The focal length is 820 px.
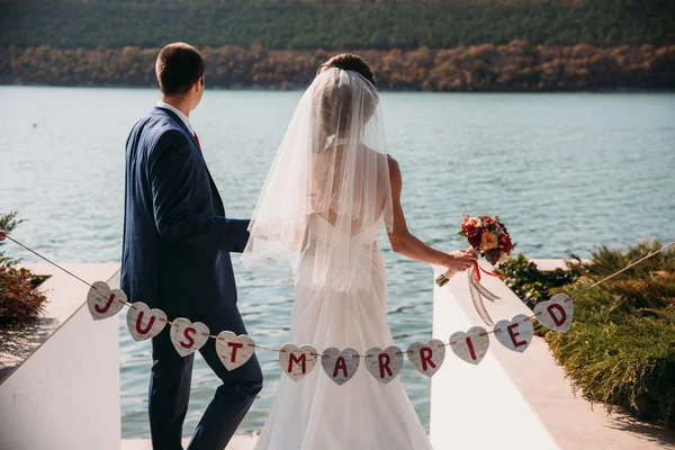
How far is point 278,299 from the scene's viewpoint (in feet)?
32.8

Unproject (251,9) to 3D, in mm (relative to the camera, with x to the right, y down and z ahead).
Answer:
(-4134, -10348, 39594)

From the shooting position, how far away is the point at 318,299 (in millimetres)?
2553

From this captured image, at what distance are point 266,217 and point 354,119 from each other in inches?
15.8

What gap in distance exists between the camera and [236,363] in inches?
89.0

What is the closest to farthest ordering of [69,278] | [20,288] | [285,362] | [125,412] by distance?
[285,362] < [20,288] < [69,278] < [125,412]

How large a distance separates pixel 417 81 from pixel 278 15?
7.45 m

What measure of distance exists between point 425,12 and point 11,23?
63.7 feet

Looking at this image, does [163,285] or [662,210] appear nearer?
[163,285]

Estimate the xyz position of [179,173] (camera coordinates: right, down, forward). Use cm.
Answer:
(-44, -14, 232)

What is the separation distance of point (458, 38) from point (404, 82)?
338cm

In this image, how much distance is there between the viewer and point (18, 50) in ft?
123

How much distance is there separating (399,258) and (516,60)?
26.8 m

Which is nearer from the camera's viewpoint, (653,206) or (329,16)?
(653,206)

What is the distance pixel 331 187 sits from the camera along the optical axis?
2.42 meters

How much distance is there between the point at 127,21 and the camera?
126 feet

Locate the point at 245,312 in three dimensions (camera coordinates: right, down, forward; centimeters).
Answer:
(-102, 97, 920)

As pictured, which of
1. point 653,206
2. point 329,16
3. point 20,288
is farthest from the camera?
point 329,16

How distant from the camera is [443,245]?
15.5m

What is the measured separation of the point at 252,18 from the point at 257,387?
38563mm

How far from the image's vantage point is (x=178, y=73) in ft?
8.00

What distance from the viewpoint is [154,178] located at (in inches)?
91.3
